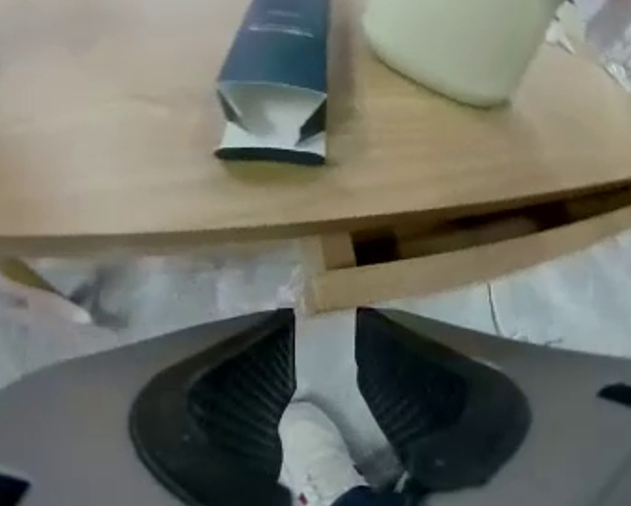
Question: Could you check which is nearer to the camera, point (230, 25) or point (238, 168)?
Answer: Point (238, 168).

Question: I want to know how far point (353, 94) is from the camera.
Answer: 115 mm.

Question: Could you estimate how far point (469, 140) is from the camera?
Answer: 115 mm.

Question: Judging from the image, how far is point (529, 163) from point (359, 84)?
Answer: 96 mm.

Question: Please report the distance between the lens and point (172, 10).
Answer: 124 mm.

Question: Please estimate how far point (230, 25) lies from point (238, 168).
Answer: 102 mm.

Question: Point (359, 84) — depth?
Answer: 117 mm.

